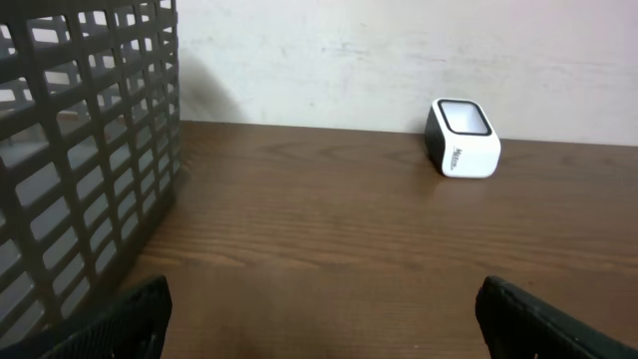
can u tell if the grey basket at x=90, y=89 is left or right of gripper left
How far is the grey basket at x=90, y=89 beyond where the jaws currently end, along the gripper axis in millimeters? Roughly is fine. 129
vertical offset, wrist-cam image, gripper line to the grey basket at x=90, y=89
Answer in millimeters. Roughly is fine. Positive means up. 36
